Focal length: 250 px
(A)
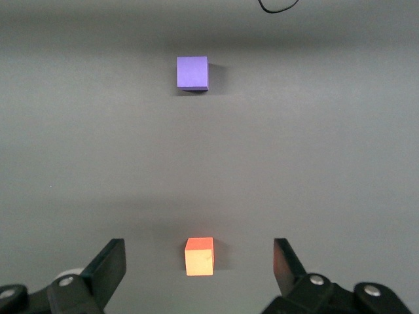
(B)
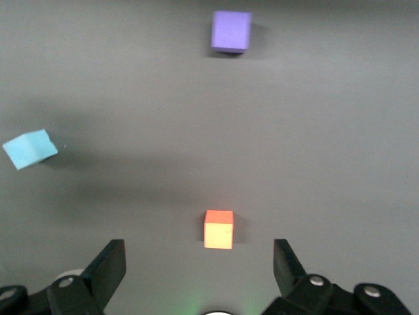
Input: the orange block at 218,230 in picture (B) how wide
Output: 6.5 centimeters
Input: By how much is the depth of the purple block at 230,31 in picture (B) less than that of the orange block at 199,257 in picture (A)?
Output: 11.5 centimeters
